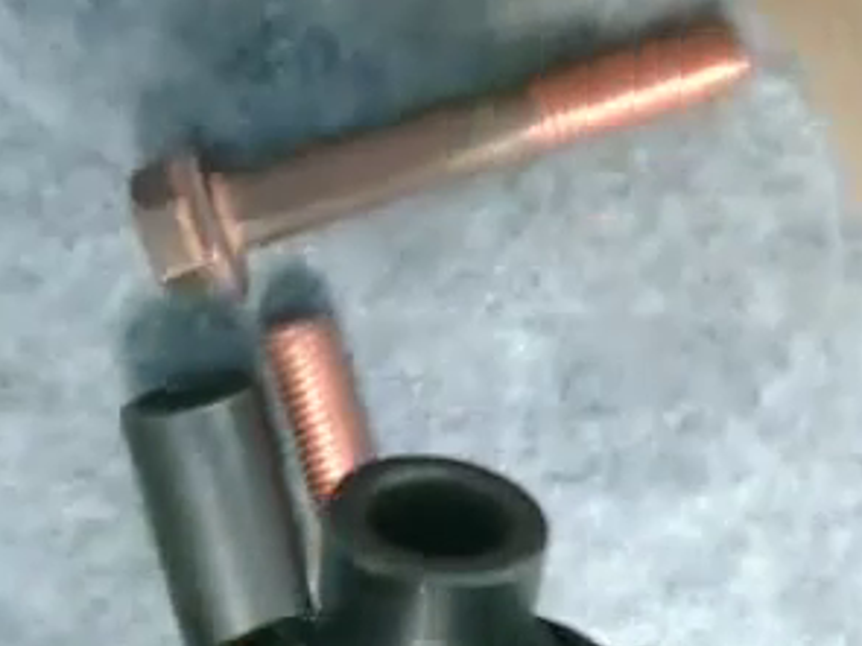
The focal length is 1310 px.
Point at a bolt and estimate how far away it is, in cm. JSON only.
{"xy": [203, 214], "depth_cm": 15.2}
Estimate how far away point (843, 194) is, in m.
0.168
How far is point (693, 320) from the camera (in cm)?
17.2
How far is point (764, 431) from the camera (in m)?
0.177
